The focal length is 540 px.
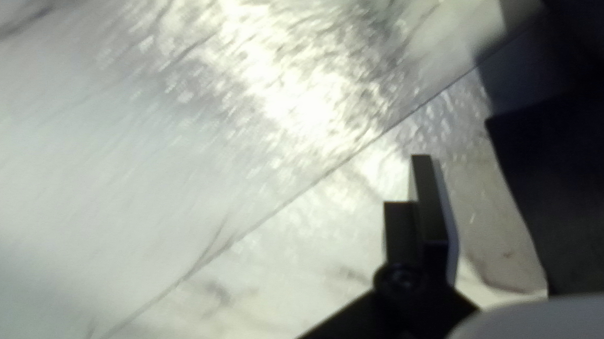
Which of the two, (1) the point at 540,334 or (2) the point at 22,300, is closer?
(1) the point at 540,334

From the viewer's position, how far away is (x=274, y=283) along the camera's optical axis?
24.3 cm

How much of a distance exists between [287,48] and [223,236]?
85 millimetres

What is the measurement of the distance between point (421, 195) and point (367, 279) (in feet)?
0.43

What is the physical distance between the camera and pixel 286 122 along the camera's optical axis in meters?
0.19

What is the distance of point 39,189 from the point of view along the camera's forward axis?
202 mm

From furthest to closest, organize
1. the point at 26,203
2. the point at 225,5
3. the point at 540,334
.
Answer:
the point at 26,203 > the point at 225,5 > the point at 540,334

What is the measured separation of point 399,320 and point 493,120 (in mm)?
114

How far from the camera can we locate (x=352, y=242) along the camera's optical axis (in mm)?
232

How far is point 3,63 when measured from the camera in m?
0.17

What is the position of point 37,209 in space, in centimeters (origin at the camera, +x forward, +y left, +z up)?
(20.7, 9.3, -1.5)

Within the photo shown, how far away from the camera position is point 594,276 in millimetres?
205

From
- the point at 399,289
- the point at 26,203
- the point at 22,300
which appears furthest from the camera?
the point at 22,300

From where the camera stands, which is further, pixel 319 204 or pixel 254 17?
pixel 319 204

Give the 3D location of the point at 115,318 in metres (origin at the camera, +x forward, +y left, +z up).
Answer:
(0.248, 0.080, -0.065)

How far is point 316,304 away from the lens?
255mm

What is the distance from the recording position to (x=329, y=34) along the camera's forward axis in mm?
173

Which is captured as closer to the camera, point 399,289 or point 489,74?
point 399,289

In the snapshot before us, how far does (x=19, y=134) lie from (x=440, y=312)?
15.1 cm

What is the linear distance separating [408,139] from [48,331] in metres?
0.18

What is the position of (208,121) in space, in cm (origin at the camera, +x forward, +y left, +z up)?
(19.0, 3.1, 1.6)

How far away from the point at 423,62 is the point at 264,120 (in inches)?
2.25

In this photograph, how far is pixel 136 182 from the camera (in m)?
0.20
